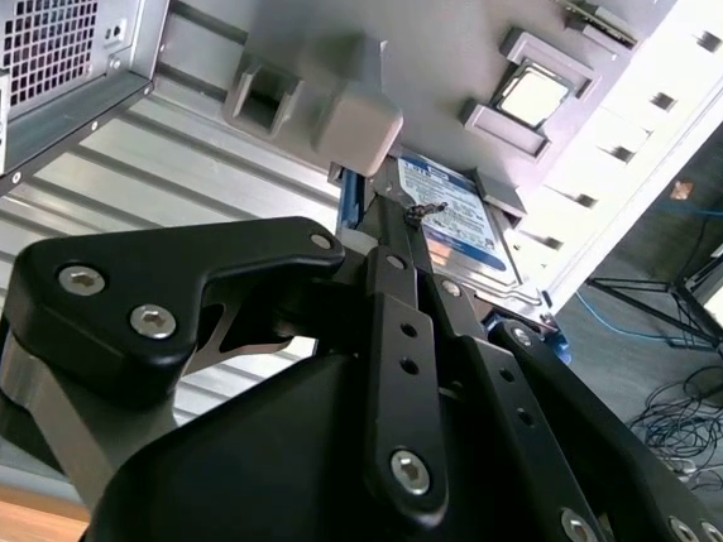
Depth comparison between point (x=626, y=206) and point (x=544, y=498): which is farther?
point (x=626, y=206)
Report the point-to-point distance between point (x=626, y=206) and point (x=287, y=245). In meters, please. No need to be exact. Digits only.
0.33
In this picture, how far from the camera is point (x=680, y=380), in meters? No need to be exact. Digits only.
1.58
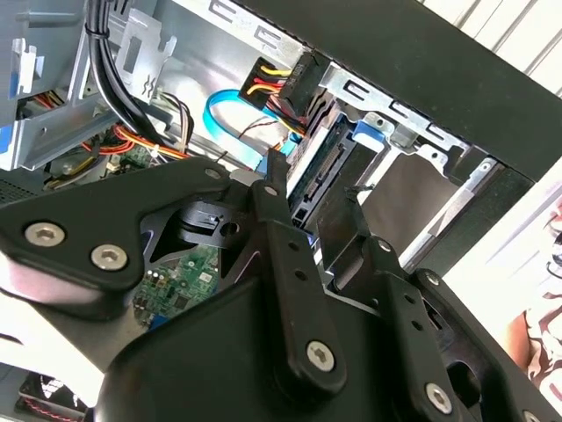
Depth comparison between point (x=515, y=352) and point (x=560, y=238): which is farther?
point (x=515, y=352)
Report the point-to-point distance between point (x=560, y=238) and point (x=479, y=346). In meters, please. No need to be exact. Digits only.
0.37
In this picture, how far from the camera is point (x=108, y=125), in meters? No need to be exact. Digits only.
0.30
